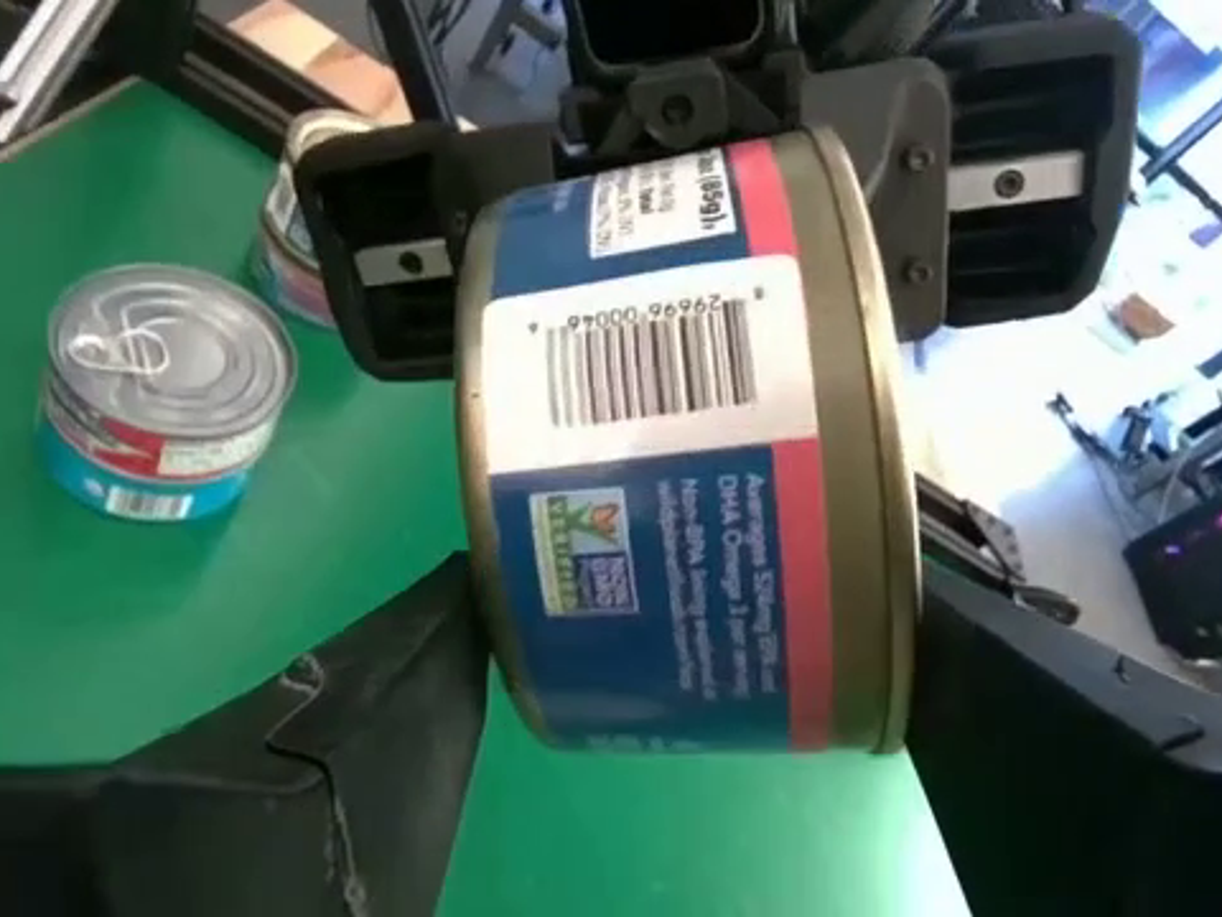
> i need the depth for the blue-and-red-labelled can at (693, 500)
approx. 0.083 m
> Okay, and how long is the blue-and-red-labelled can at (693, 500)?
approx. 0.070 m
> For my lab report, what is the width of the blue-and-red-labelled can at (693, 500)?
approx. 0.045 m
